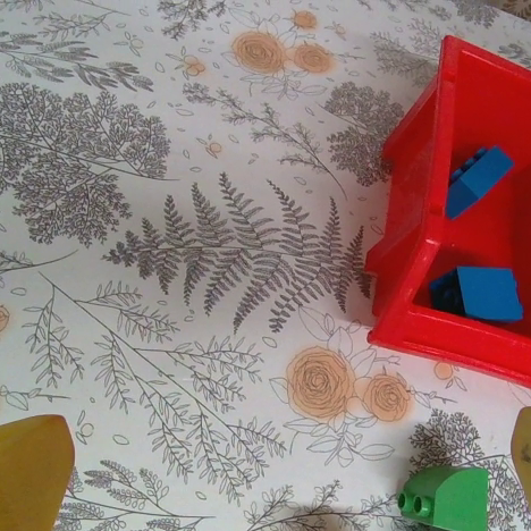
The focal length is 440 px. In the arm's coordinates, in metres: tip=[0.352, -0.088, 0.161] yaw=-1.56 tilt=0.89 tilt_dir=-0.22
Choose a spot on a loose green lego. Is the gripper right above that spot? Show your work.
Loose green lego: pixel (447, 497)
Spot straight below the gripper: (211, 451)
Gap right in the image ≈ 0.112 m
Gap up in the image ≈ -0.021 m
Image right, in the arm's axes = (cos(yaw), sin(yaw)) = (cos(-1.56), sin(-1.56)) = (0.011, -1.000)
Image up, in the arm's axes = (-sin(yaw), cos(yaw)) = (1.000, 0.011)
Move = gap right × image right + gap up × image up = 0.112 × (0.011, -1.000) + (-0.021) × (1.000, 0.011) = (-0.020, -0.112) m
New position = tip + move = (0.352, -0.088) + (-0.020, -0.112) = (0.332, -0.200) m
Length of the move = √((-0.020)² + (-0.112)²) = 0.114 m
Lined up (within 0.02 m)? 0.114 ≥ 0.02, so no
